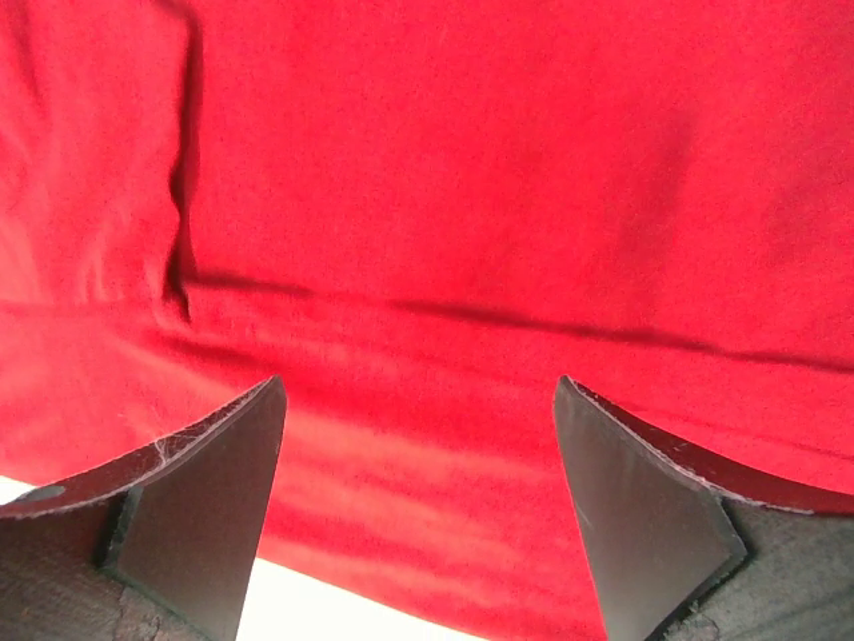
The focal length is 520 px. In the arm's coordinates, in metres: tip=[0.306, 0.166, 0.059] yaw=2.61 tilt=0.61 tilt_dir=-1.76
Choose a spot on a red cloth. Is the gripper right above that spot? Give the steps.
Red cloth: at (437, 207)
Going straight down, the gripper lands at: (446, 342)
Error right in the image ~ -0.003 m
Error up in the image ~ 0.049 m
Image right, in the arm's axes = (cos(yaw), sin(yaw)) = (cos(2.61), sin(2.61)) = (-0.862, 0.507)
Image up, in the arm's axes = (-sin(yaw), cos(yaw)) = (-0.507, -0.862)
Move = error right * image right + error up * image up = -0.003 * (-0.862, 0.507) + 0.049 * (-0.507, -0.862) = (-0.022, -0.044) m
New position = tip + move = (0.306, 0.166) + (-0.022, -0.044) = (0.284, 0.122) m
Length of the move = sqrt((-0.022)**2 + (-0.044)**2) = 0.049 m
Lined up (within 0.02 m)? 0.049 >= 0.02, so no
